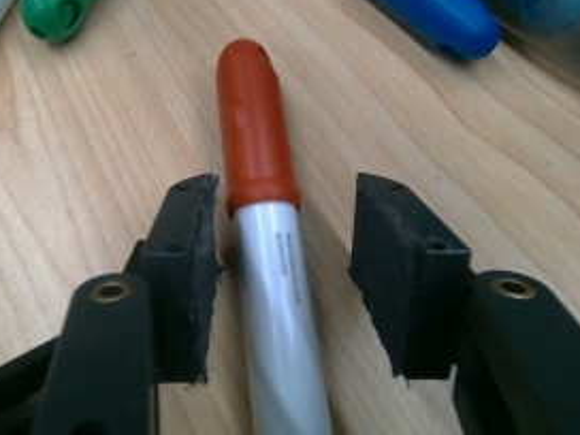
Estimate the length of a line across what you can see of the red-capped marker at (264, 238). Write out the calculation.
Real size ≈ 1.2 cm
Edges: (237, 242), (298, 234)
Apparent size = √((298 - 237)² + (242 - 234)²) = 62 px
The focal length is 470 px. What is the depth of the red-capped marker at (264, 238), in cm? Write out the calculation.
Distance from the camera = focal length · real size / apparent size = 470 · 1.2 / 62 = 9.1 cm
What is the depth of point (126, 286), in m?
0.07
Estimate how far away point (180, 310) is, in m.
0.07
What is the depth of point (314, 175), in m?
0.12
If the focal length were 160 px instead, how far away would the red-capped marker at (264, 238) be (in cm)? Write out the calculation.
Distance from the camera = focal length · real size / apparent size = 160 · 1.2 / 62 = 3.1 cm
